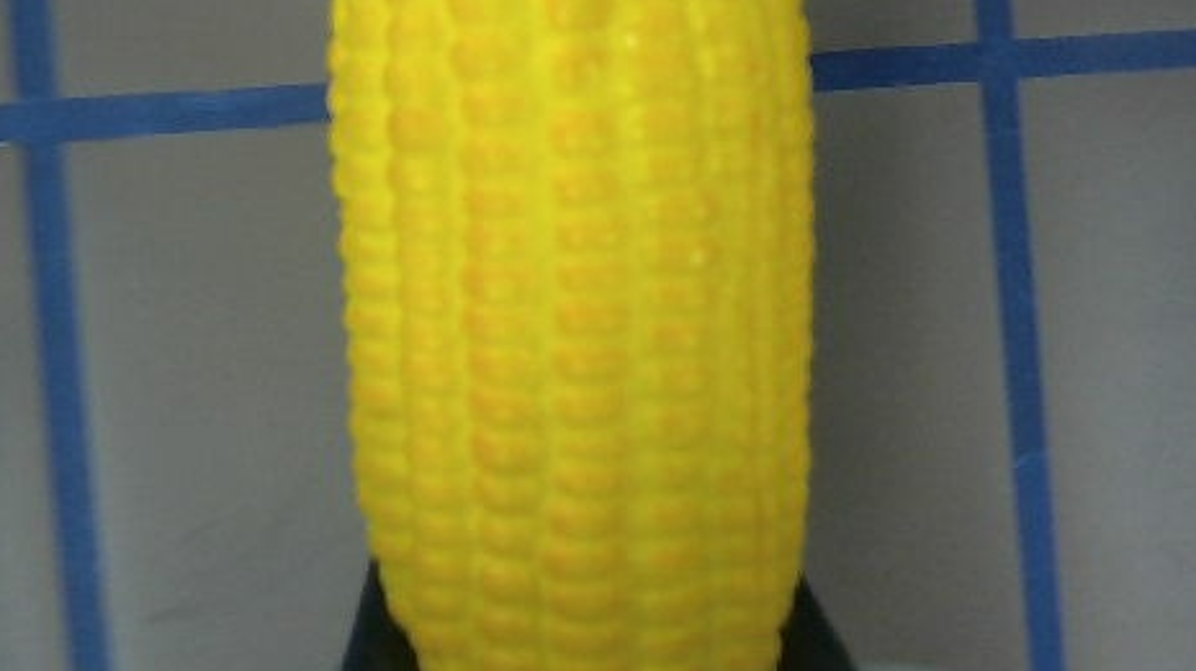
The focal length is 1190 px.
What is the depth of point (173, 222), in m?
0.317
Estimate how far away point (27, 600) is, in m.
0.315
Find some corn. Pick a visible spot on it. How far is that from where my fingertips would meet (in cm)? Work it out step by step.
Where the fingertips would meet: pixel (577, 613), depth ≈ 16.0 cm
Corn: pixel (572, 134), depth ≈ 12.8 cm
Ahead = object depth - fingertip depth = 12.8 - 16.0 = -3.2 cm
Right of the fingertips ≈ -0.3 cm
Down from the fingertips ≈ -6.3 cm
Distance = sqrt(ahead^2 + right^2 + down^2) = sqrt((-3.2)^2 + (-0.3)^2 + (-6.3)^2) = 7.1 cm
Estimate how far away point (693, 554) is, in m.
0.130
